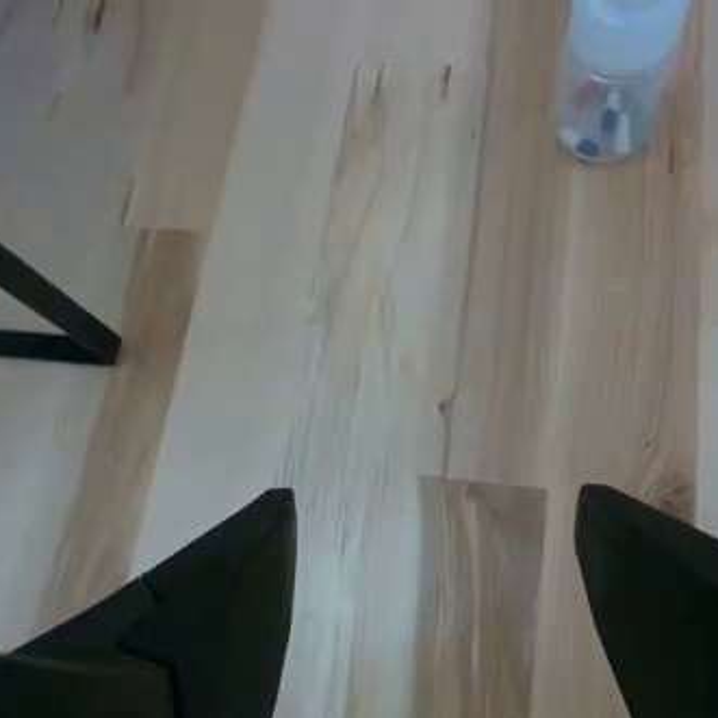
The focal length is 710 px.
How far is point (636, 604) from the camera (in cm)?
8.7
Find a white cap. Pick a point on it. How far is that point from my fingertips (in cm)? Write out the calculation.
Where the fingertips would meet: at (436, 521), depth ≈ 11.0 cm
White cap: at (621, 31), depth ≈ 20.1 cm
Forward = object depth - fingertip depth = 20.1 - 11.0 = 9.1 cm
Right of the fingertips ≈ 6.2 cm
Down from the fingertips ≈ -12.5 cm
Distance = √(forward² + right² + down²) = √(9.1² + 6.2² + (-12.5)²) = 16.7 cm
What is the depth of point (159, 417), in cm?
25.1
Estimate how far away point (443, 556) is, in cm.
22.0
